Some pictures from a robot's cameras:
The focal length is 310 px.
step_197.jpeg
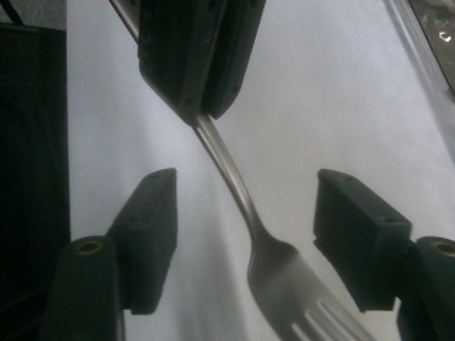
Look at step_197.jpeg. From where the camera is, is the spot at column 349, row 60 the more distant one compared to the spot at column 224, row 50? yep
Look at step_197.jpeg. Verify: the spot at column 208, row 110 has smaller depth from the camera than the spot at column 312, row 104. yep
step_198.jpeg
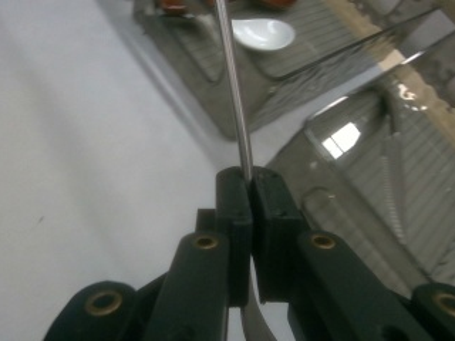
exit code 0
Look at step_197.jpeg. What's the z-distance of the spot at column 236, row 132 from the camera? 175 mm
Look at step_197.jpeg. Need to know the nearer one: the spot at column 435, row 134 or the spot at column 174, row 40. the spot at column 174, row 40
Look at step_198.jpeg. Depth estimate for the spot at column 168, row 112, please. 240 mm
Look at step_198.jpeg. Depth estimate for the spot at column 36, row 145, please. 196 mm
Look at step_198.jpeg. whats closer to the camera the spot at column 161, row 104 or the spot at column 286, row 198 the spot at column 286, row 198
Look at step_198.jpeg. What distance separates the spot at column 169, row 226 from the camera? 204 mm
